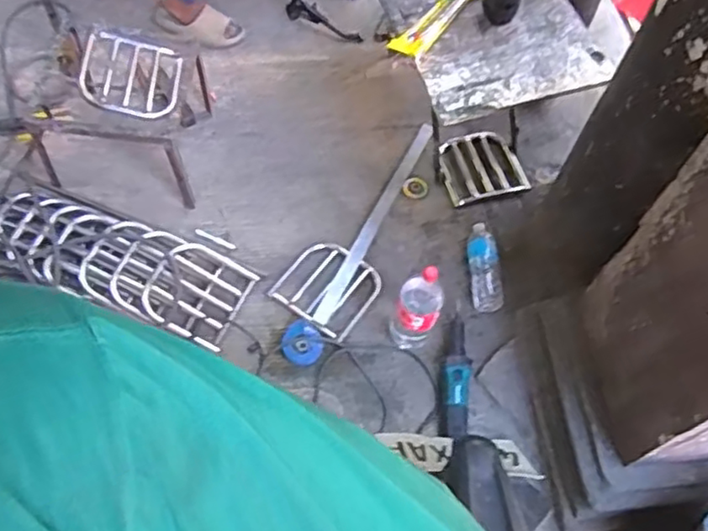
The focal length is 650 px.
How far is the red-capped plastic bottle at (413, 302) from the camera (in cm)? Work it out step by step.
Endpoints: (432, 265), (405, 349)
True size ≈ 21.5 cm
Size in pixels = sqrt((432 - 405)^2 + (349 - 265)^2) = 88 px
Distance from the camera = focal length * true size / size in pixels = 650 * 21.5 / 88 = 158.8 cm
